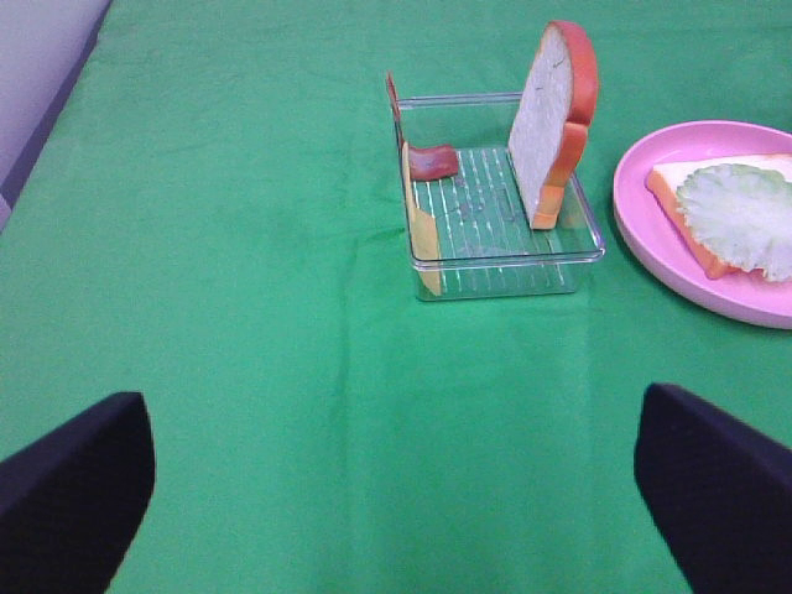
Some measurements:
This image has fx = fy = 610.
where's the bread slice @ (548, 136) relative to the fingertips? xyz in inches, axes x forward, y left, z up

(12.7, -4.4, 5.0)

